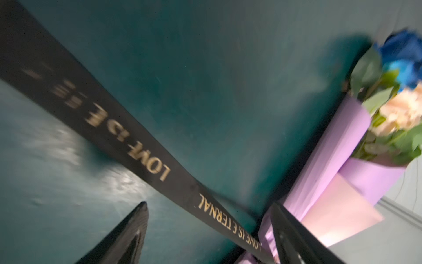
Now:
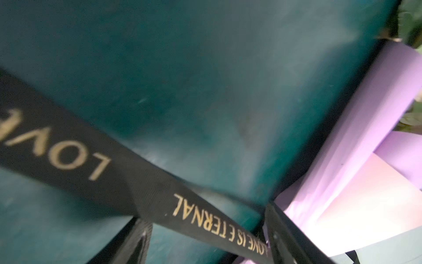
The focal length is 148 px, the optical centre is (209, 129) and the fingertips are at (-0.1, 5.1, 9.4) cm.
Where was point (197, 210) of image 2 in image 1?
[212, 207]
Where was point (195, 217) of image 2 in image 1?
[211, 211]
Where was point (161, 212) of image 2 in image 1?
[192, 204]
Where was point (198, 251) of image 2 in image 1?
[206, 247]
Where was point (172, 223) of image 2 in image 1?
[197, 213]
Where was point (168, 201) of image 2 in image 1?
[196, 198]
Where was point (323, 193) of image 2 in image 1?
[303, 202]
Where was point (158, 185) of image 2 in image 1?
[190, 186]
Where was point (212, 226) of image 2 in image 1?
[221, 219]
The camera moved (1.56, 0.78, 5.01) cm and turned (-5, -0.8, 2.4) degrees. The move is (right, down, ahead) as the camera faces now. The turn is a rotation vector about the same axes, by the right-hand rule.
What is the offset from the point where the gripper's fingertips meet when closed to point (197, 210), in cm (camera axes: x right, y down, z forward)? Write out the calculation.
Match in image 1: (212, 207)
Lens distortion: small
Corrected for the turn = (212, 207) rotated by (5, 0.8, -2.4) degrees = (217, 191)
Disparity in x = 217 - 197 = 20 px
Pixels from centre = 217 - 209 = 8 px
Depth = (focal length * move right - pixels from centre * move ahead) / disparity = (148 * 1.56 - 8 * 5.01) / 20 = (230.88 - 40.08) / 20 = 190.8 / 20 = 9.5 cm
Right of the camera ≈ -0.8 cm
Down from the camera ≈ 4.9 cm
Offset = (right, down, depth) - fingertips = (-0.8, 4.9, 9.5) - (-0.1, 5.1, 9.4) = (-0.7, -0.2, 0.1) cm
If I closed now, would that point be between the fingertips? yes
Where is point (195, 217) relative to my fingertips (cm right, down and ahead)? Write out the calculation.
Match in image 1: (211, 211)
Lens distortion: small
Corrected for the turn = (211, 211) rotated by (5, 0.8, -2.4) degrees = (216, 195)
Disparity in y = 195 - 217 = -22 px
Pixels from centre = 195 - 129 = 66 px
Depth = (focal length * move down - pixels from centre * move ahead) / disparity = (148 * 0.78 - 66 * 5.01) / (-22) = (115.44 - 330.66) / (-22) = -215.22 / (-22) = 9.8 cm
Right of the camera ≈ -0.9 cm
Down from the camera ≈ 5.5 cm
Offset = (right, down, depth) - fingertips = (-0.9, 5.5, 9.8) - (-0.1, 5.1, 9.4) = (-0.8, 0.4, 0.4) cm
If I closed now, would that point be between the fingertips? yes
